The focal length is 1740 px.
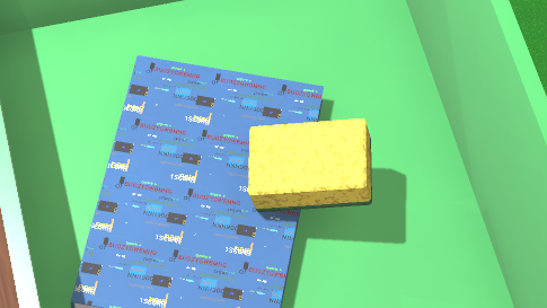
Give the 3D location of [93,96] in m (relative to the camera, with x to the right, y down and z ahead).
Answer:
(-0.157, -0.050, 1.511)

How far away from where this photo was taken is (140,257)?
1406mm

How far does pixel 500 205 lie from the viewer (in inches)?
55.01

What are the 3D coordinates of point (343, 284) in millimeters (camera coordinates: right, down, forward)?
(57, 107, 1424)

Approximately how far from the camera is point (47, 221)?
1447 millimetres

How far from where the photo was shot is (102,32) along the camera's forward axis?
1.545 meters

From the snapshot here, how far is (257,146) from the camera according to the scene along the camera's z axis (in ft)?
4.648

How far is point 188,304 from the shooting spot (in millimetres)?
1386

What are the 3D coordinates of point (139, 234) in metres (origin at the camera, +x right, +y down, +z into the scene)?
(-0.109, 0.065, 1.417)

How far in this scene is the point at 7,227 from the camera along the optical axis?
119.8 cm

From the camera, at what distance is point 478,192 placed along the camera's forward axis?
145.4 cm

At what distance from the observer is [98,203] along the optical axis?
1431 millimetres
